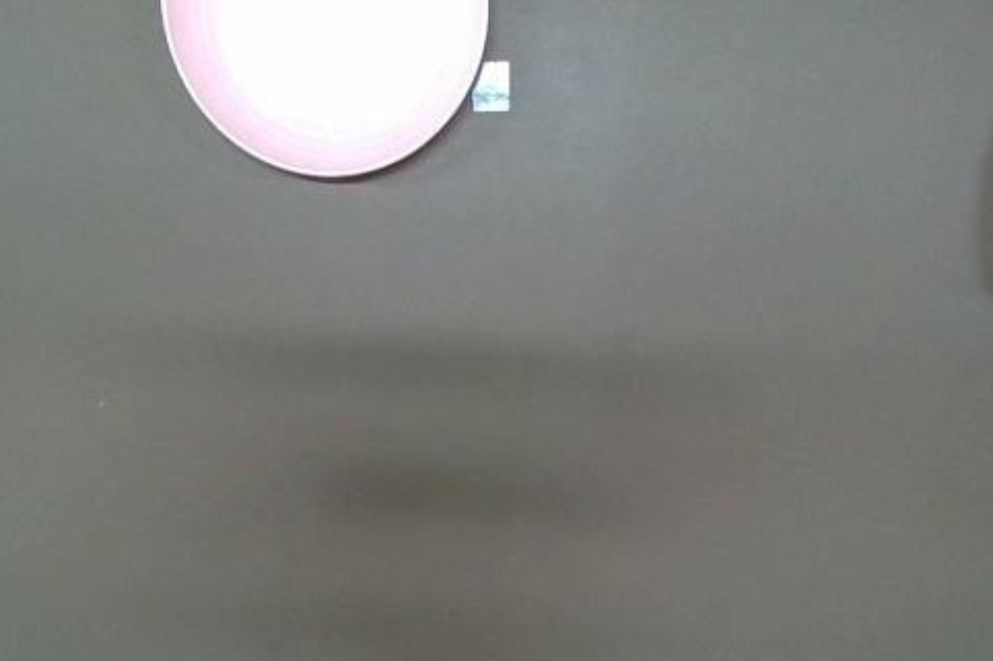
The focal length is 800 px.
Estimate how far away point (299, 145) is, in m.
0.508
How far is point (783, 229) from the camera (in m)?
0.530
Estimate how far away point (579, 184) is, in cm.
52.4
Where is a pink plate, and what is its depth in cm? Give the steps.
Position in the image: (326, 21)
Endpoints: (167, 38), (483, 38)
Size in the image = 483 − 167 = 316 px
True size ≈ 19.1 cm
Depth = focal length × true size ÷ size in the image = 800 × 19.1 ÷ 316 = 48.4 cm
